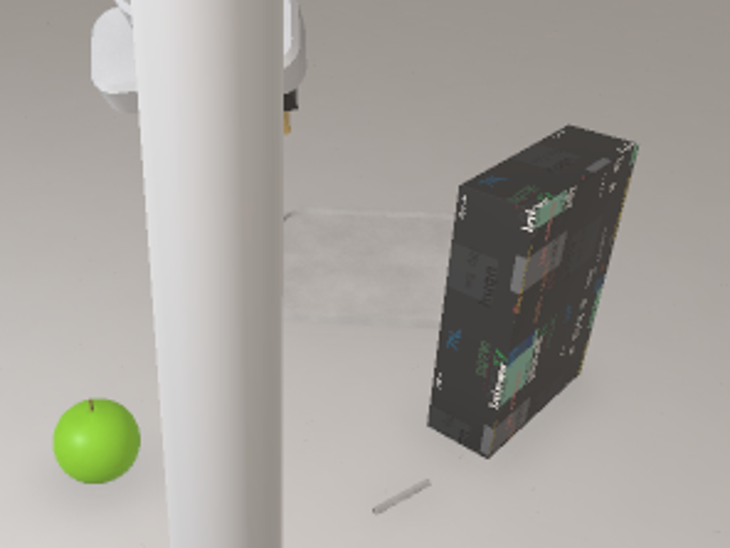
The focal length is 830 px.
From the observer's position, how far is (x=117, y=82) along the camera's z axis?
0.434m

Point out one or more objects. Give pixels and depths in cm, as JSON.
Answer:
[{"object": "box", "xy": [526, 282], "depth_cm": 61.7}]

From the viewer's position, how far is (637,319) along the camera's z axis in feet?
2.937

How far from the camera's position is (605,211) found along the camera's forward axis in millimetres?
689

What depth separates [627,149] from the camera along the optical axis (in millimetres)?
681

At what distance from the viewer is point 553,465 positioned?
0.700 meters

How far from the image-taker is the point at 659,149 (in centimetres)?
129.2

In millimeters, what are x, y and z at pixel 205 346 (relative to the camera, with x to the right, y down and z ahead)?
(-51, 23, 259)

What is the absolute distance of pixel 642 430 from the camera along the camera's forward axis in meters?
0.745

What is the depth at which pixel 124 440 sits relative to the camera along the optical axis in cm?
61.8
